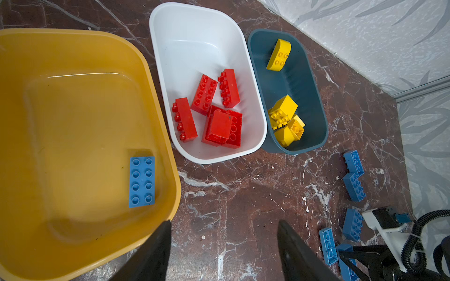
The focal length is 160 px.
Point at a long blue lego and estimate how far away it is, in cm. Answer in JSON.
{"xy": [354, 218], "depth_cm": 39.1}
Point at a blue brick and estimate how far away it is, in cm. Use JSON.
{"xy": [141, 164], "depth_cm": 22.6}
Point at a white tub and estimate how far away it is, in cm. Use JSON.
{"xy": [197, 37], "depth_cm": 31.2}
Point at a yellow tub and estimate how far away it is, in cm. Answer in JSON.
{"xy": [82, 119], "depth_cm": 22.3}
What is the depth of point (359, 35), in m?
0.52
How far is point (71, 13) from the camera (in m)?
0.25
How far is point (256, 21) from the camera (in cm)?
41.8
